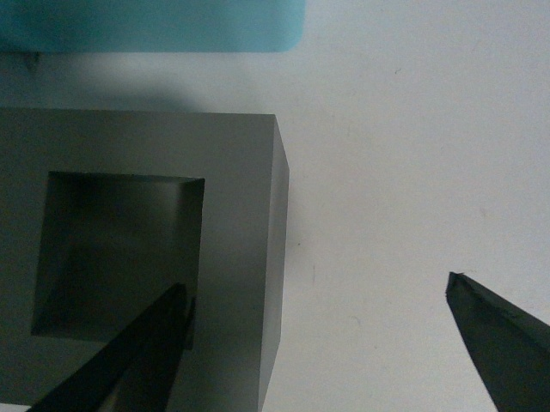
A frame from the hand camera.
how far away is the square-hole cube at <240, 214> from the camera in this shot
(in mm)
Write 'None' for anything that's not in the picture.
103 mm, roughly.
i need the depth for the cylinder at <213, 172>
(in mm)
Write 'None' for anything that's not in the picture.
None
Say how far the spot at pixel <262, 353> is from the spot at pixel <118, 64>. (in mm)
About 179 mm.
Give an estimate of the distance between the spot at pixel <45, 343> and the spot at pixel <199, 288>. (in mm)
It's about 51 mm.
